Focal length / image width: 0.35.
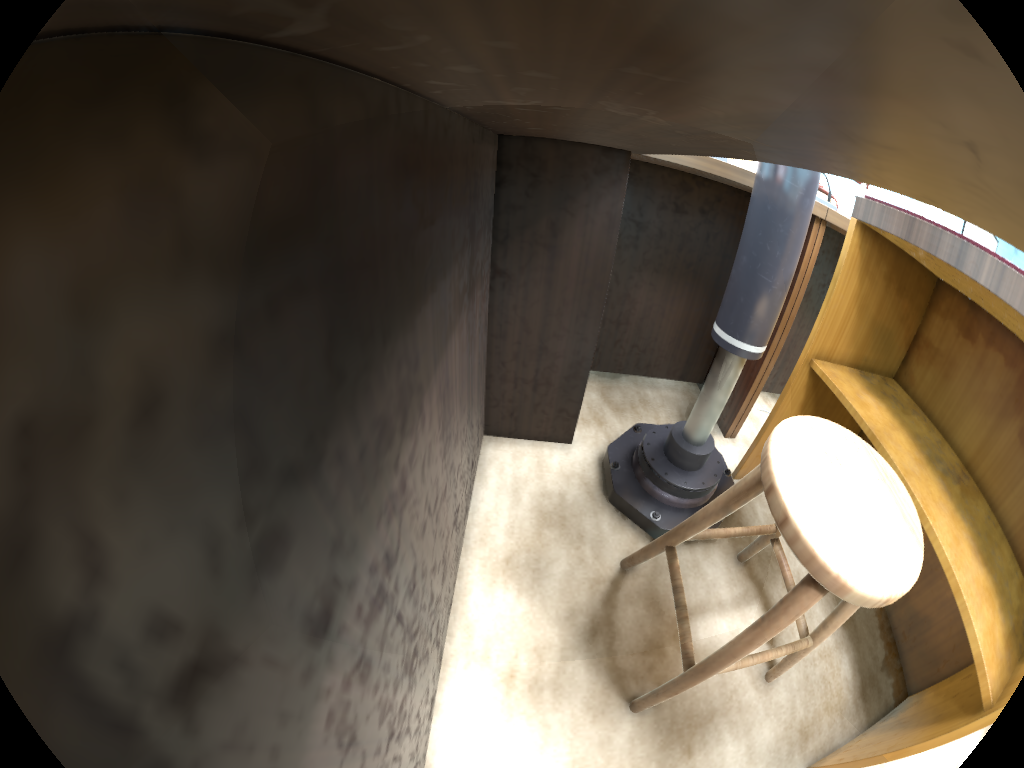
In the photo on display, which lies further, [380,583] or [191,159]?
[380,583]

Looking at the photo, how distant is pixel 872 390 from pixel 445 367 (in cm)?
92.9

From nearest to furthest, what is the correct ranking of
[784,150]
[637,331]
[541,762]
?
[784,150] < [541,762] < [637,331]

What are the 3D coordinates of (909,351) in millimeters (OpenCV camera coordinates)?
(1106, -90, 534)

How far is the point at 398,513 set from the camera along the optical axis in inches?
9.73

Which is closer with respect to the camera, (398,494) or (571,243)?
(398,494)

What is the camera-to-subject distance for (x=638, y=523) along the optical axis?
73.4cm

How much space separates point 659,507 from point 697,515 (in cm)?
27.5

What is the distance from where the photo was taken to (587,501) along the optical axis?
31.22 inches

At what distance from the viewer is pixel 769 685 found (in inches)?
15.33

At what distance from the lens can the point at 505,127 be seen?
0.392m

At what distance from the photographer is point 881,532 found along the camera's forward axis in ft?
0.713

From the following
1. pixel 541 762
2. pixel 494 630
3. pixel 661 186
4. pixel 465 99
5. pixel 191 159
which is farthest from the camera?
pixel 661 186

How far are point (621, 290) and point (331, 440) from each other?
1.010 metres

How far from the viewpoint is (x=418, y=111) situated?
173mm

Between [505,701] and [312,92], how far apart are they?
2.368 feet

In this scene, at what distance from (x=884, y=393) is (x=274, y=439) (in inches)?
42.27

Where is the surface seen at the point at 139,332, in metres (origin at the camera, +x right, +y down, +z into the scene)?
(-0.078, -0.011, 0.044)

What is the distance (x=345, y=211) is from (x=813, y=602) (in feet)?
1.626

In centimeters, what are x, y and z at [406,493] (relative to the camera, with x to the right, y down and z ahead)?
(-8.4, 8.8, 26.6)

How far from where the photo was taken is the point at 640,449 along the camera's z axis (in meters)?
0.812

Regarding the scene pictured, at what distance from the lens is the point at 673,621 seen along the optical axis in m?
0.545

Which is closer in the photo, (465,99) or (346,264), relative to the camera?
(346,264)
